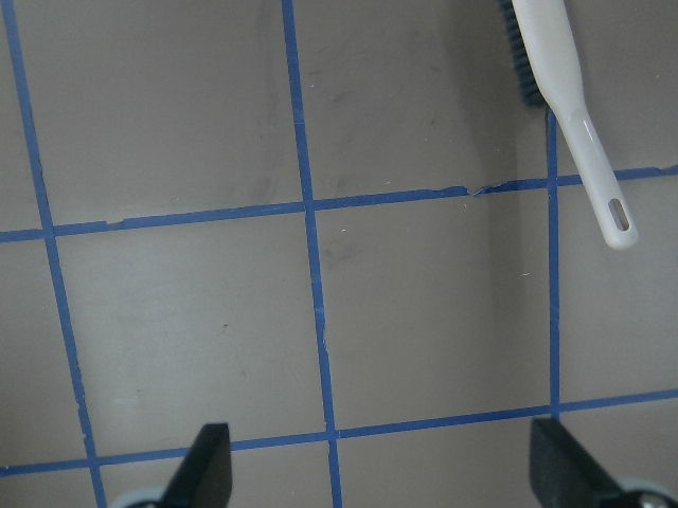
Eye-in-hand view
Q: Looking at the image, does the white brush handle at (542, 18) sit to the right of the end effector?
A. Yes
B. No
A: A
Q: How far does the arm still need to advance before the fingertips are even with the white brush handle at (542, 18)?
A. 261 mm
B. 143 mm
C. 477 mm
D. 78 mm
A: A
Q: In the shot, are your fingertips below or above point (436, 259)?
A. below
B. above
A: A
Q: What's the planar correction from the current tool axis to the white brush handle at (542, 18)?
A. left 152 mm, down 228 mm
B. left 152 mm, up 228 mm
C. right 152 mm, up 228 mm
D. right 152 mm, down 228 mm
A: C
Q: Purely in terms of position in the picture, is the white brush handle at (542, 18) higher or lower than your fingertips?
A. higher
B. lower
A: A
